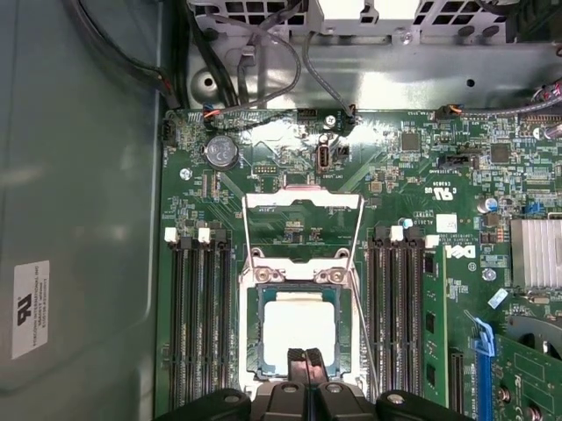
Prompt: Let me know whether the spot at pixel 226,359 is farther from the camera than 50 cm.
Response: No

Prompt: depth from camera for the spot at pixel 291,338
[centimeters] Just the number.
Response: 20.8

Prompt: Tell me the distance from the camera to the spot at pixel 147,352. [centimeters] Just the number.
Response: 21.2

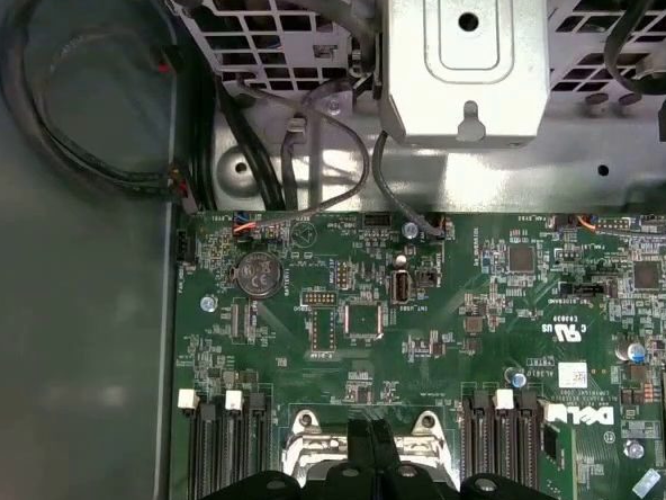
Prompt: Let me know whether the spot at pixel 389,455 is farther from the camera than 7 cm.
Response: Yes

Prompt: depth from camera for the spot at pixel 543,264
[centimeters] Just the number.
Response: 20.6

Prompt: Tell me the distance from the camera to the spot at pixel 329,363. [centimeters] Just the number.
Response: 20.5

